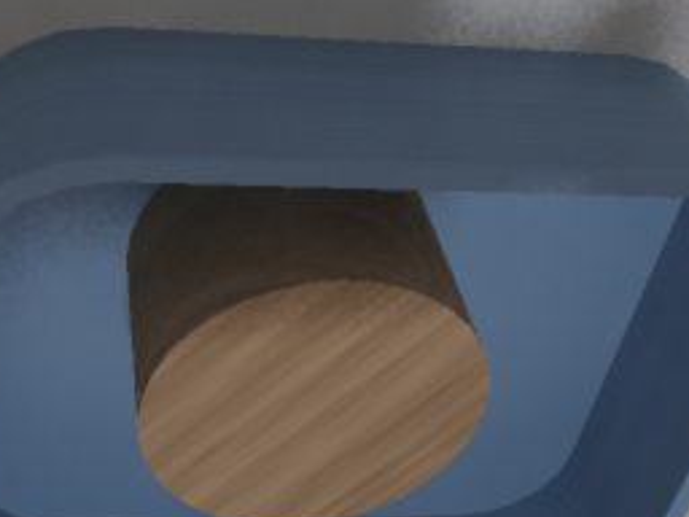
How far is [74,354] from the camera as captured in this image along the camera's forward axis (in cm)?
24.8

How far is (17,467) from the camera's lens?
0.880 feet

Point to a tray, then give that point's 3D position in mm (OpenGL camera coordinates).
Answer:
(545, 281), at (45, -5, -262)

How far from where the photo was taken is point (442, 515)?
0.312 metres

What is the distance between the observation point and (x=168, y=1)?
0.200 meters

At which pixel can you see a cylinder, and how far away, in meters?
(297, 348), 0.197 meters

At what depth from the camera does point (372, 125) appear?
7.52 inches
